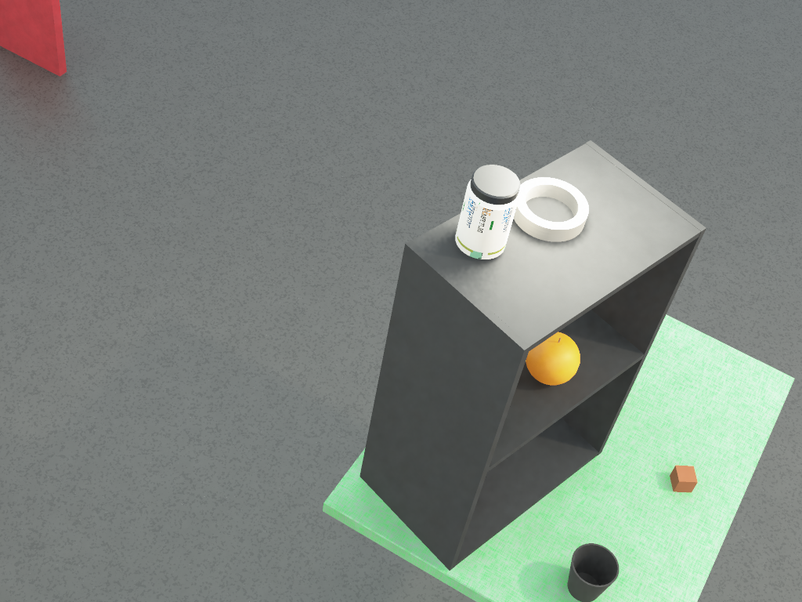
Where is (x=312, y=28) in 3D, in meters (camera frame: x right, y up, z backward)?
(-0.333, 1.028, -4.354)

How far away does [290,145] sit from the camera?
3902 mm

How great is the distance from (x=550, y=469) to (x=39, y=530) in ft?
4.696

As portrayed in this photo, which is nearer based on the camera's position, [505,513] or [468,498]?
[468,498]

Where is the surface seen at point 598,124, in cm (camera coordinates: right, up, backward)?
(72.1, 64.4, -420.2)

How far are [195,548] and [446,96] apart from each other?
2015 millimetres

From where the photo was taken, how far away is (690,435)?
2.151 m

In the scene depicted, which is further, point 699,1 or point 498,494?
point 699,1

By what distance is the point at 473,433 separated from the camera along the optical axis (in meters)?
1.650

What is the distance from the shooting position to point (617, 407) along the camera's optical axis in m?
1.984

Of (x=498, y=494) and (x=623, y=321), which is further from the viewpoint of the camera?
(x=498, y=494)

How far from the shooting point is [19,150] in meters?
3.711

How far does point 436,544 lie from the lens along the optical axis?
74.41 inches

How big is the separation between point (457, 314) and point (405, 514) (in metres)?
0.516

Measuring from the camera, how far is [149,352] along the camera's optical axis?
3247mm

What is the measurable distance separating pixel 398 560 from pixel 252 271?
104.4 cm

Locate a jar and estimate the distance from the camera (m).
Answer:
[488,212], 1.491 m

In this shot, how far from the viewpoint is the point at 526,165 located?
399.5 centimetres
